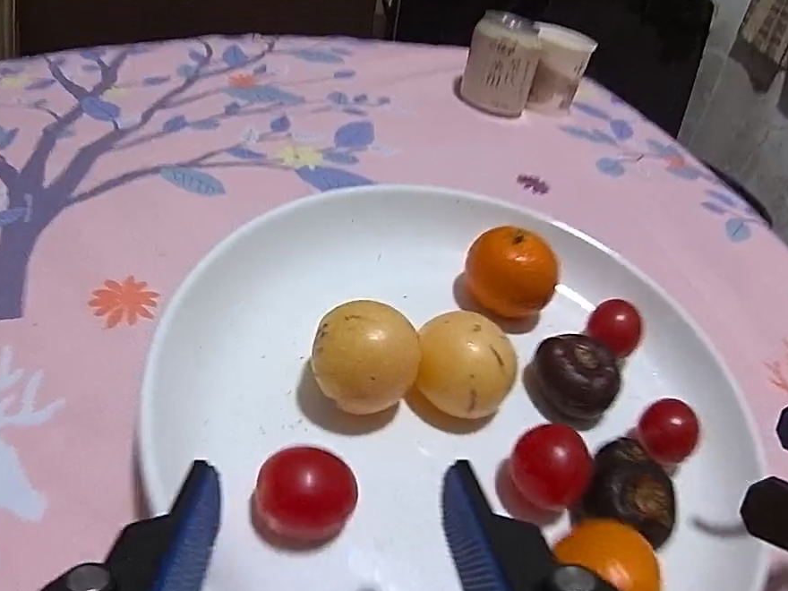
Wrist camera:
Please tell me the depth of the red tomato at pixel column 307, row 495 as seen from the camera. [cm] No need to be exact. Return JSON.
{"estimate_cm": 16}
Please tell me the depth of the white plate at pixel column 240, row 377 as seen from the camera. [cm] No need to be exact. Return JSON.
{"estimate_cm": 21}
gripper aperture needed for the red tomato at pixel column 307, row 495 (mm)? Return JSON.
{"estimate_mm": 30}
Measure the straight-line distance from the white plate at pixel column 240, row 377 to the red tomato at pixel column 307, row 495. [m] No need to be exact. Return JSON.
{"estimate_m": 0.07}
